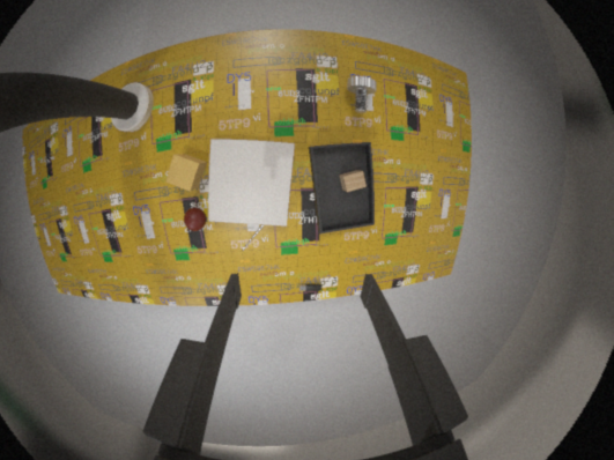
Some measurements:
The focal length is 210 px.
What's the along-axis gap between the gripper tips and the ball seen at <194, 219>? 7.0 inches
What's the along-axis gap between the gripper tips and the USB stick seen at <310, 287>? 8.5 inches
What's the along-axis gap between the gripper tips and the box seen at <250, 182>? 7.8 inches
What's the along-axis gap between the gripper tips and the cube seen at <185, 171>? 6.9 inches
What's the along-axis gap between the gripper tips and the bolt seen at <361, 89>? 8.6 inches
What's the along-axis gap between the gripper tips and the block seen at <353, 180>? 8.5 inches
